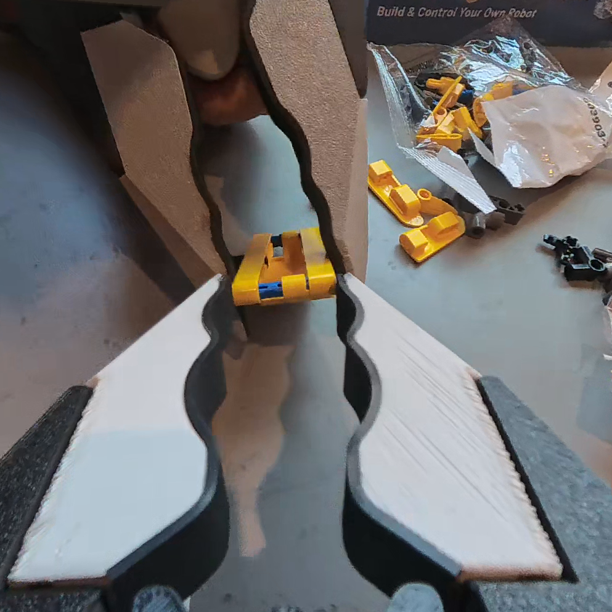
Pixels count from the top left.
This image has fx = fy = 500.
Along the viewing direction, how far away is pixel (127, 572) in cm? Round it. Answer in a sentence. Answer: Pixel (127, 572) has a depth from the camera of 6 cm.
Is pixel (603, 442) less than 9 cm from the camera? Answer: No
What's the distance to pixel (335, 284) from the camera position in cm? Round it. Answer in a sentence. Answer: Pixel (335, 284) appears at a camera distance of 15 cm.
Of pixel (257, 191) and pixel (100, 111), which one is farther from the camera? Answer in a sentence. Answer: For pixel (100, 111) versus pixel (257, 191), the deeper object is pixel (257, 191).
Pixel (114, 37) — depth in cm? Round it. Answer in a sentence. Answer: From the lens, pixel (114, 37) is about 15 cm away.
